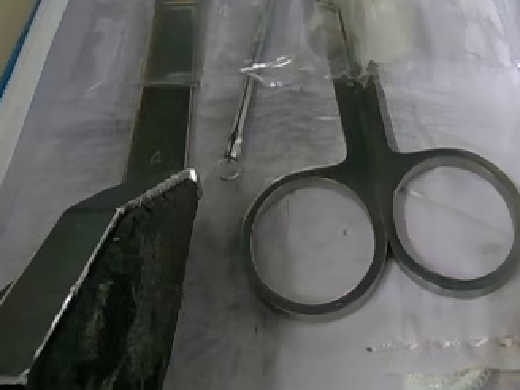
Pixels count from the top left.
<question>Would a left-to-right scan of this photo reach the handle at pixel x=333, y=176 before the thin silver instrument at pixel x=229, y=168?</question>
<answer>no</answer>
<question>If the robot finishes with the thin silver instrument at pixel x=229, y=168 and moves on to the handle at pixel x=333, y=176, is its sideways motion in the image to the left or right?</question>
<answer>right</answer>
